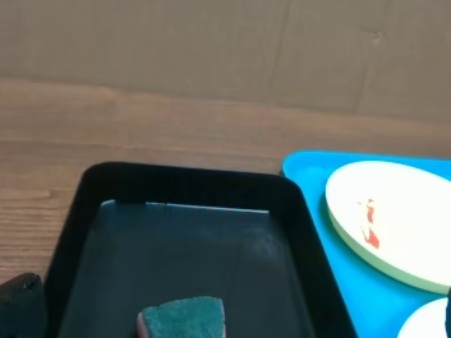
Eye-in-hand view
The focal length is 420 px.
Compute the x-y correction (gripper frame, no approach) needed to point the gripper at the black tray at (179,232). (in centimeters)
Left: 5.8 centimeters / down: 14.6 centimeters.

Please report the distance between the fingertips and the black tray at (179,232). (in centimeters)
Approximately 26.6 centimeters.

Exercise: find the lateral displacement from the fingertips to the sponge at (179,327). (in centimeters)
Left: 4.0 centimeters.

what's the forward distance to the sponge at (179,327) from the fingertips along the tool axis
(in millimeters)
Approximately 103 millimeters.

